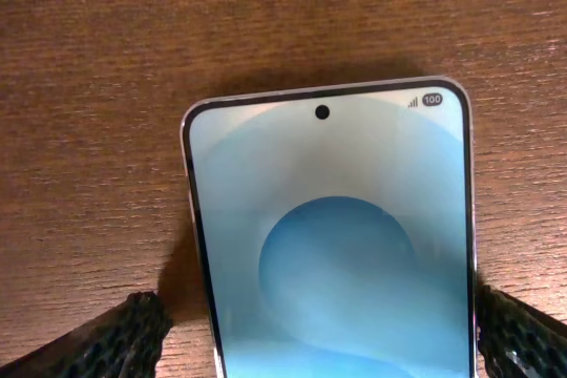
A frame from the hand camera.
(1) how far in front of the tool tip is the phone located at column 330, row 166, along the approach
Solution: 0.9 centimeters
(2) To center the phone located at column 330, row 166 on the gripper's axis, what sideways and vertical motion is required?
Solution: right: 0.2 centimeters / up: 4.0 centimeters
